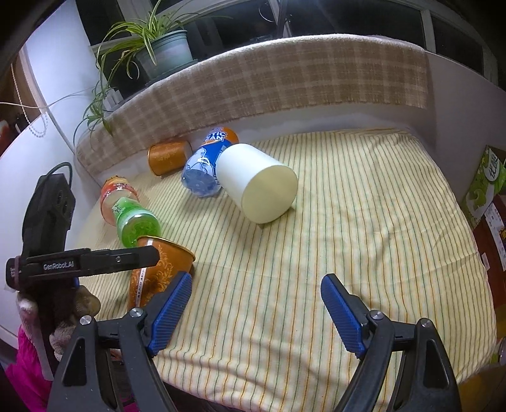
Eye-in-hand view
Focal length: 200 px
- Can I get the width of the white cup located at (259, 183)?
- Roughly 6.4 centimeters
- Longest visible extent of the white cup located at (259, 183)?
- Roughly 11.0 centimeters
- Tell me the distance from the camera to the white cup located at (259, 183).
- Roughly 19.4 centimeters
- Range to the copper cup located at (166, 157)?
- Roughly 35.6 centimeters
